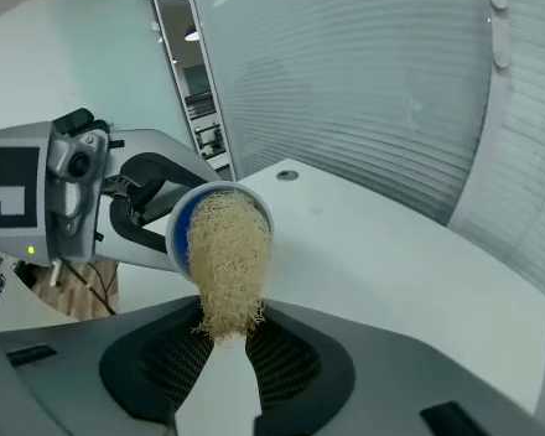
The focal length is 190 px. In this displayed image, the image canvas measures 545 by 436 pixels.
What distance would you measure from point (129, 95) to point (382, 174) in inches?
71.76

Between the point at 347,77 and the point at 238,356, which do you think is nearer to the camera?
the point at 238,356

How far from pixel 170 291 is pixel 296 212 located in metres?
0.296

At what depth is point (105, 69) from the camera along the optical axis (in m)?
0.839

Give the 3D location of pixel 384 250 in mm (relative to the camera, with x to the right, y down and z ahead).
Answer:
(198, 59, 318)

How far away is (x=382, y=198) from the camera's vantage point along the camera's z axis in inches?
16.42

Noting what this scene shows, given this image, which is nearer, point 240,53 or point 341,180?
point 341,180

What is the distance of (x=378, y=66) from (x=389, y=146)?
18.2cm

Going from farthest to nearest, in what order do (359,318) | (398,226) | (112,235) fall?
(398,226) → (359,318) → (112,235)

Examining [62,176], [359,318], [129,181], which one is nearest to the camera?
[62,176]

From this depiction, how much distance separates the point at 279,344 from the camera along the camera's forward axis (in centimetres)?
7.7

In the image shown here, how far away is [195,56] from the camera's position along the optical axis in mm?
1770

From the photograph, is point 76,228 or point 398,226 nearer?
point 76,228

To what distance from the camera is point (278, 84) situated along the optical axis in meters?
0.541

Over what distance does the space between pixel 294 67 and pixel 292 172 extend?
0.318 m

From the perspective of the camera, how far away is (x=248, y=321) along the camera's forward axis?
0.285ft

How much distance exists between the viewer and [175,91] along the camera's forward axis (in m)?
1.296

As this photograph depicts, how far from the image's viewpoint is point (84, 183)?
88mm

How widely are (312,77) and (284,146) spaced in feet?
0.934

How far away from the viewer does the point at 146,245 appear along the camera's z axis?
0.404 feet

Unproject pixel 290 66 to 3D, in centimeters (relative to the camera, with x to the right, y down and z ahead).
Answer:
(7.2, -44.7, 46.3)

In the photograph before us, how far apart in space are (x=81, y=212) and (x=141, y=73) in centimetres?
178.8

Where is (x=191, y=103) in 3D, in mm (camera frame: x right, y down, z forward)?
(-893, -1324, 1773)
